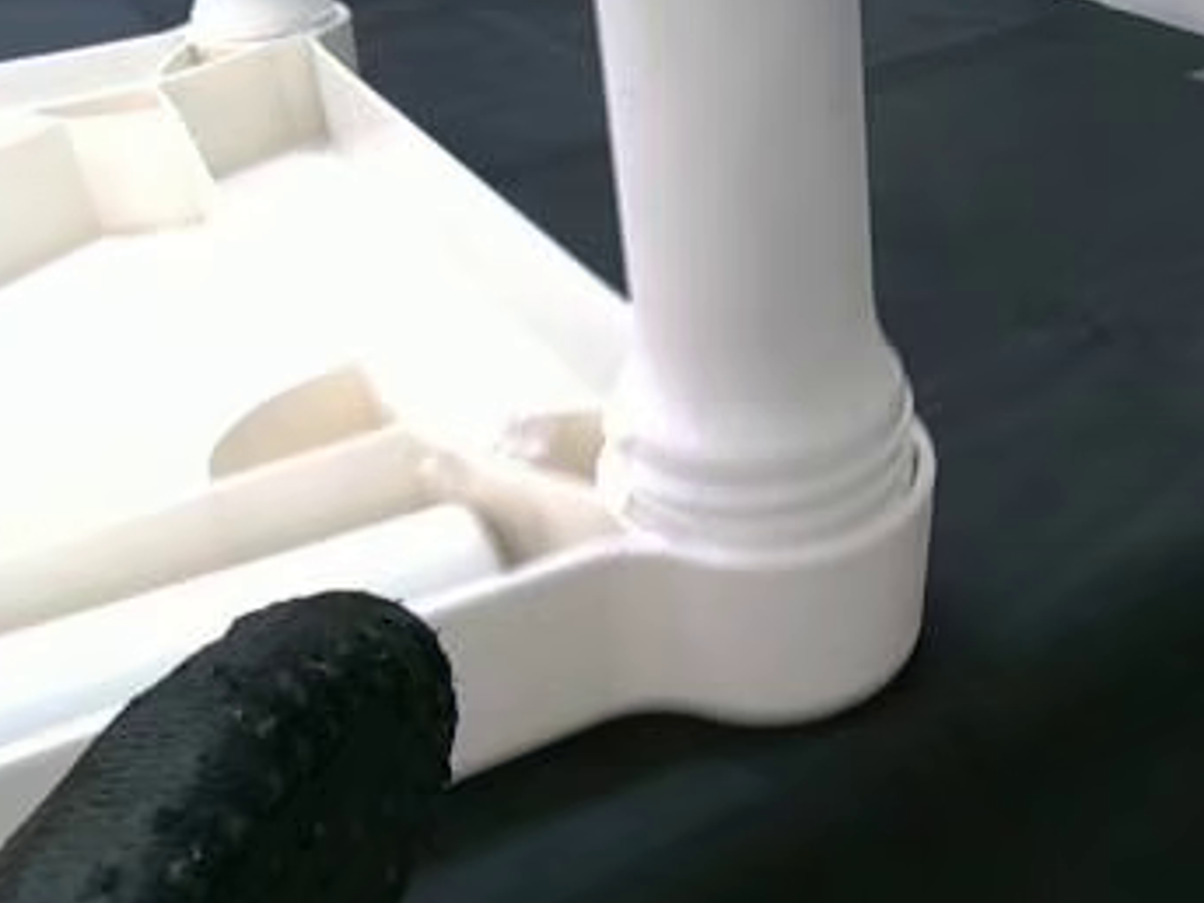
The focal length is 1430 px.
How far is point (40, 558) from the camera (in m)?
0.23
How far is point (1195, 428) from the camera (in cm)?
29.3
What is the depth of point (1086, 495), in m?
0.28
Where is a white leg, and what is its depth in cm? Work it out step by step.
Pixel: (761, 435)
Edge pixels: (609, 117), (864, 101)
Size in pixels = sqrt((864 - 609)**2 + (117 - 101)**2) = 256 px
True size ~ 3.6 cm
Distance = focal length * true size / size in pixels = 1430 * 3.6 / 256 = 20.1 cm
